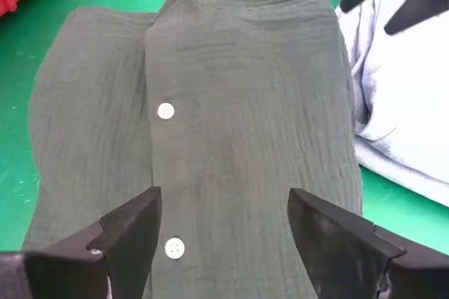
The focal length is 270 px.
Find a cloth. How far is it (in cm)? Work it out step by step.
Pixel: (240, 61)
Opposite edges: (34, 149), (352, 149)
Size in pixels = 352 - 34 = 318 px
Actual size ≈ 22.2 cm
Depth = focal length · actual size / size in pixels = 270 · 22.2 / 318 = 18.8 cm
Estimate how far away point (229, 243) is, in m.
0.16
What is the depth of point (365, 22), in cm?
27.8
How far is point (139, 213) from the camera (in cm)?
7.9
